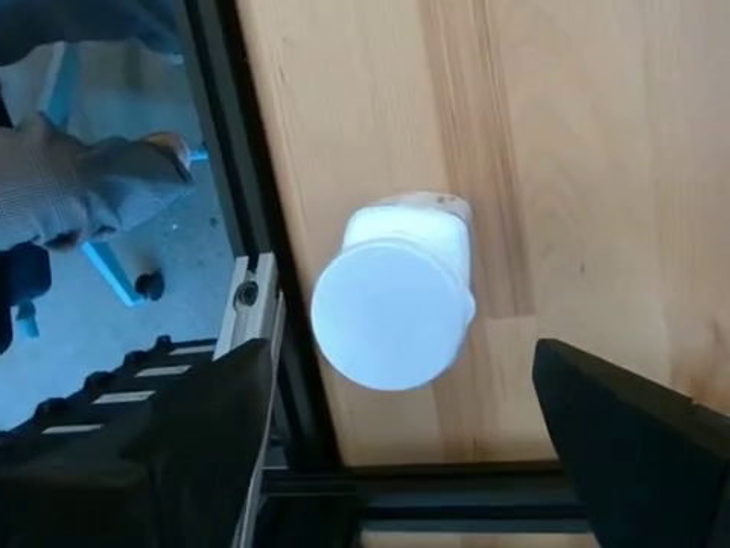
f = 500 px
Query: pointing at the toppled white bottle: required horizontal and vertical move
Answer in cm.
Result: Left by 0.5 cm / up by 0.7 cm
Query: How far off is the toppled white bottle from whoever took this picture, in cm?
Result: Roughly 12.0 cm
